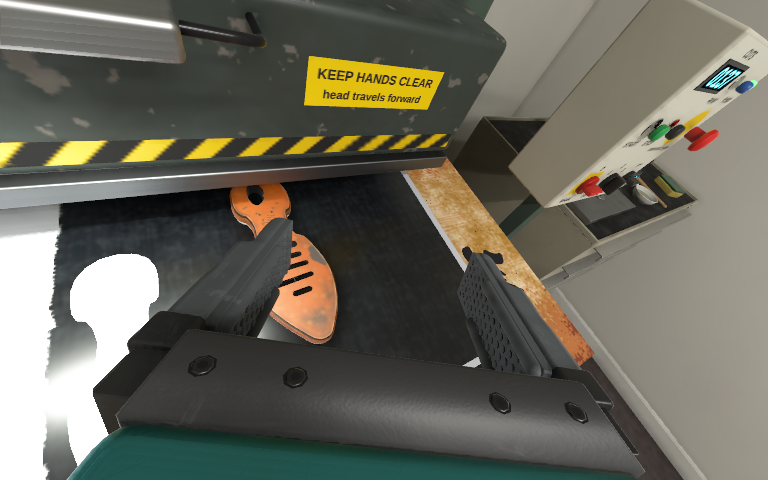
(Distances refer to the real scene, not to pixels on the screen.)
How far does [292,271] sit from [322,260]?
4.2 cm

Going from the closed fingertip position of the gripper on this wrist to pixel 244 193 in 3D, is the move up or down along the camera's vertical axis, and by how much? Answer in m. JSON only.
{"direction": "up", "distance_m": 0.077}

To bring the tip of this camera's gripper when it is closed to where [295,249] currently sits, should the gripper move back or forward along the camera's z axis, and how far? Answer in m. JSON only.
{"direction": "forward", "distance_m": 0.228}

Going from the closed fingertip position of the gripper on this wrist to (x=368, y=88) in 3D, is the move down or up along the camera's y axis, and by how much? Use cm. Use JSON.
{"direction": "up", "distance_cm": 18.2}

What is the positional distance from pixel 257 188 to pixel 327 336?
0.25 meters

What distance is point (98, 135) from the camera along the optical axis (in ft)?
0.80

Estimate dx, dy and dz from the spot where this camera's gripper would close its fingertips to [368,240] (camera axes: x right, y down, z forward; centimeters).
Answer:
(-2.3, -0.9, 29.9)

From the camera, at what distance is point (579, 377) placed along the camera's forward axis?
82 millimetres

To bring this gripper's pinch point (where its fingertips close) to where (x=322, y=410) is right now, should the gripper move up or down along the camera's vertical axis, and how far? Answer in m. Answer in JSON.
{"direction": "down", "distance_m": 0.021}

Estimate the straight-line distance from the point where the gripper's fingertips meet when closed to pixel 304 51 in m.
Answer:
0.23

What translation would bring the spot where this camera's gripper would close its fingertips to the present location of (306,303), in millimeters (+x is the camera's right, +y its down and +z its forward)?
(-93, 68, 191)

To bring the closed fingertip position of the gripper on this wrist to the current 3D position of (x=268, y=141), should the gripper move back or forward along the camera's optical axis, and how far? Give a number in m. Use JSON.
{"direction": "forward", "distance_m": 0.167}

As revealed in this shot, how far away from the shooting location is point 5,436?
0.747 feet

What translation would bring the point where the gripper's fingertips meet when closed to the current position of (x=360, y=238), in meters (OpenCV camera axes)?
(-0.036, -0.013, 0.297)

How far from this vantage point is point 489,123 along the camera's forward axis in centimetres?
96.8

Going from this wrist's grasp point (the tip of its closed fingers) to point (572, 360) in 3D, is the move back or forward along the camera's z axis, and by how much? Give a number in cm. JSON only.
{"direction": "back", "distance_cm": 6.3}

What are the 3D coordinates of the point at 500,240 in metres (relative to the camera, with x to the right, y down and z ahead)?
(0.249, 0.001, 0.600)

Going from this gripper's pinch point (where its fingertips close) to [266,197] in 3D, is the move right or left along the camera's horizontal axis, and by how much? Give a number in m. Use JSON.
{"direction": "left", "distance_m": 0.171}

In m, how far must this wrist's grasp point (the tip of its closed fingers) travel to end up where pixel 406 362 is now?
0.09

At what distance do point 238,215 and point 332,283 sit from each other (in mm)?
162
